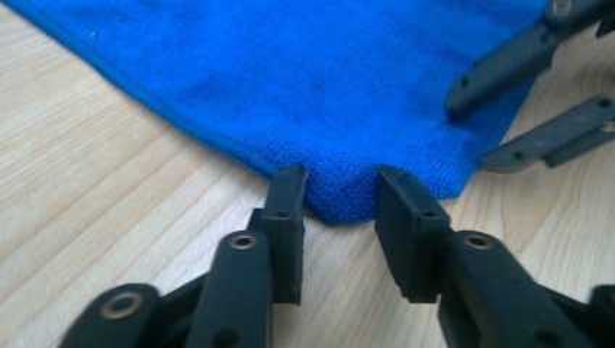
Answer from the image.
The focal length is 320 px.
the cloth @ (312,87) depth estimate: 13.8 centimeters
sensor-to-point at (157,155) distance: 11.7 centimeters
the point at (328,180) distance to camera: 9.8 centimeters
the point at (399,102) or the point at (279,174) nearer camera: the point at (279,174)
point-to-point distance the point at (328,180)–the point at (157,155): 6.6 centimeters
the point at (174,168) camera range: 11.6 centimeters
